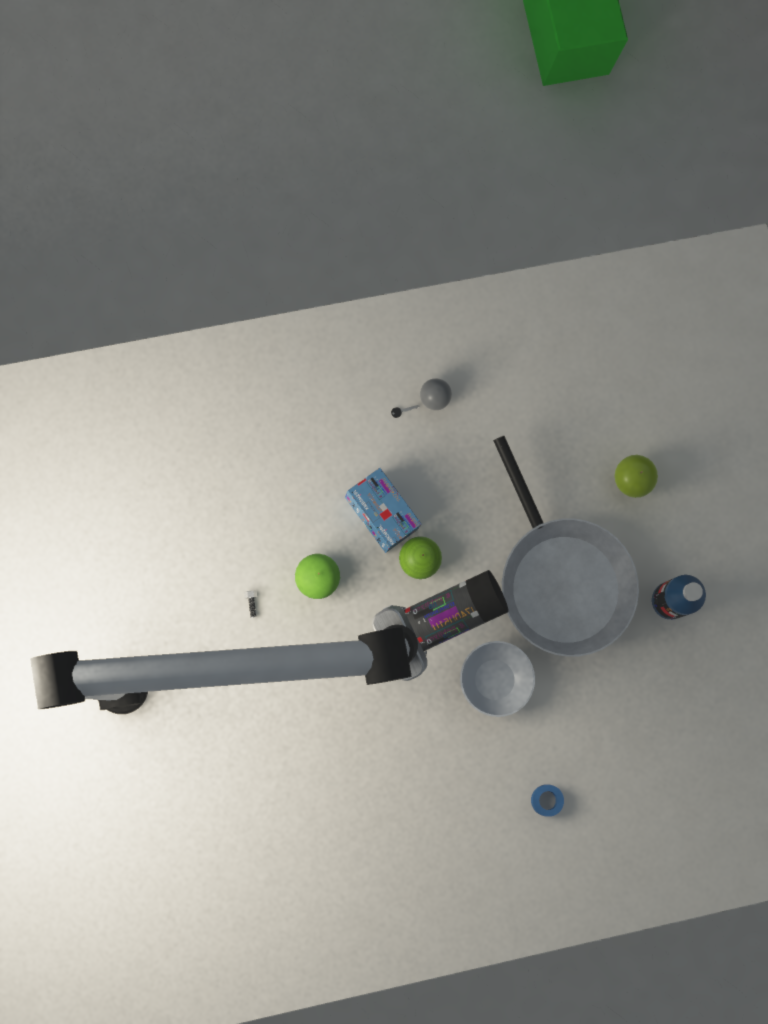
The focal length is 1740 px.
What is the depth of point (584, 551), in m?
3.06
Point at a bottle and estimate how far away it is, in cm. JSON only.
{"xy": [678, 597], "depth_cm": 293.3}
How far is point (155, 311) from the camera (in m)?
3.80
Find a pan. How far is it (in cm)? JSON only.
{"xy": [566, 579], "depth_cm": 304.9}
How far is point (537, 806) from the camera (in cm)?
297.1
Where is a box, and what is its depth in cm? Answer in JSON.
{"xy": [382, 510], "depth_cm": 296.4}
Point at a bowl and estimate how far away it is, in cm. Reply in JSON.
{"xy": [497, 678], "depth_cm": 301.3}
